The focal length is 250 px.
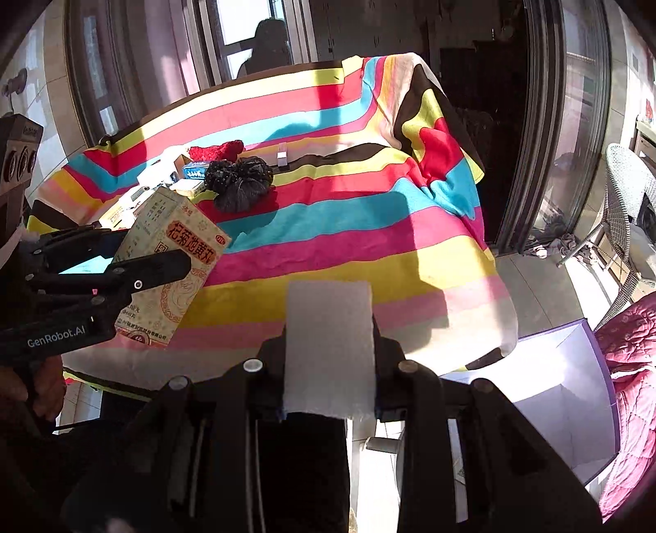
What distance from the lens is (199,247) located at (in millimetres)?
139

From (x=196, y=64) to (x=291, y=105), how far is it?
0.301 metres

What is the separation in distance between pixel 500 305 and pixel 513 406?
129mm

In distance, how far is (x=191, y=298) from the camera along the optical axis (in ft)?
0.476

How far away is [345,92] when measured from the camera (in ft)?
1.659

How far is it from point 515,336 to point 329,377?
158mm

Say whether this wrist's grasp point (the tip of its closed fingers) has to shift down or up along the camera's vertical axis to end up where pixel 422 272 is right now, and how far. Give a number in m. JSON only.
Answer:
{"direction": "up", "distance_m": 0.023}

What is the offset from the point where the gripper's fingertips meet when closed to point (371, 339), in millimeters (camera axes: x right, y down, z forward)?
(13, -6, -43)

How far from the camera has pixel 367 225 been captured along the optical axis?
246 mm

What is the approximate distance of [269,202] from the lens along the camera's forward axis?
0.307 m

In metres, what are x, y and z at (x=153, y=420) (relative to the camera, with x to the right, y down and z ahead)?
(-0.052, 0.048, 0.048)

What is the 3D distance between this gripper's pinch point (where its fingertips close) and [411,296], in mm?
78

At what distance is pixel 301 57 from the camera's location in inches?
19.83

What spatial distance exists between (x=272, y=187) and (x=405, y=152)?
20.9 cm

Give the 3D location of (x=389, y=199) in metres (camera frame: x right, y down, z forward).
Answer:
(0.065, -0.063, 0.272)

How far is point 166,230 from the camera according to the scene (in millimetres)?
120

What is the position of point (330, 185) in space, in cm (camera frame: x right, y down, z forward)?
(-0.2, -8.9, 31.7)

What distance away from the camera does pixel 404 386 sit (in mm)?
72

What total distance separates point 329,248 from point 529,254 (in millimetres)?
1305

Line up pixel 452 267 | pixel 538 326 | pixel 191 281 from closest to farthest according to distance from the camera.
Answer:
pixel 191 281
pixel 452 267
pixel 538 326

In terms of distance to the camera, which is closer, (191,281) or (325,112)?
(191,281)

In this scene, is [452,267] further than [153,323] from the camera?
Yes

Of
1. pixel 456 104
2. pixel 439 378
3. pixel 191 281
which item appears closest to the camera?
pixel 439 378

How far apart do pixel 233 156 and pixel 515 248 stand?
127.9cm

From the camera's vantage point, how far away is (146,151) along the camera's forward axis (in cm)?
52.1

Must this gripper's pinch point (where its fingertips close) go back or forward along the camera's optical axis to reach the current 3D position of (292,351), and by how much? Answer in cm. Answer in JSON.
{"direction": "back", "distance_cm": 4.5}

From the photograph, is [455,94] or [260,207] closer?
[260,207]
